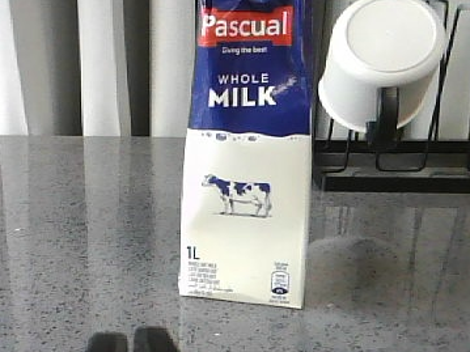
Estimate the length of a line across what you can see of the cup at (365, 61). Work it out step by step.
Real size ≈ 8.6 cm
Endpoints: (328, 46), (428, 86)
Size in the image = sqrt((428 - 328)^2 + (86 - 46)^2) = 108 px
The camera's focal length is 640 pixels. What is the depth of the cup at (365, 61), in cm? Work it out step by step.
Distance from the camera = focal length * real size / size in the image = 640 * 8.6 / 108 = 51.0 cm
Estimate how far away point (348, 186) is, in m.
0.588
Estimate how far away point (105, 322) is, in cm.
37.4
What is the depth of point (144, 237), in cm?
49.1
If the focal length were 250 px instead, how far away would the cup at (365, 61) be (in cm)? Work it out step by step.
Distance from the camera = focal length * real size / size in the image = 250 * 8.6 / 108 = 19.9 cm
